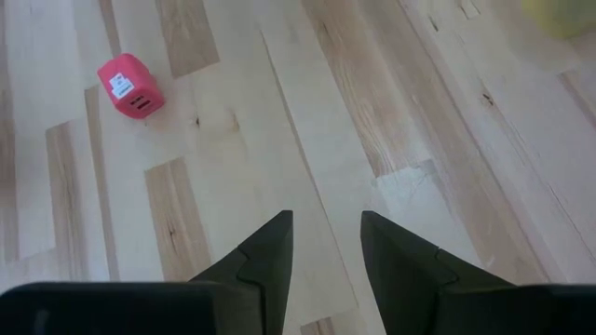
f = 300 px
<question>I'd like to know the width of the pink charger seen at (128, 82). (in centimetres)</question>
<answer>roughly 3.9 cm</answer>
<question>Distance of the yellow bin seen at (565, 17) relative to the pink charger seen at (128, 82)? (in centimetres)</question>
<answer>About 34.3 cm apart.</answer>
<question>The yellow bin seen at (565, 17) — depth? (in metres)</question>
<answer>Its depth is about 0.230 m.</answer>
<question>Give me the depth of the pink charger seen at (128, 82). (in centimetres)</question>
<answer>24.1 cm or so.</answer>
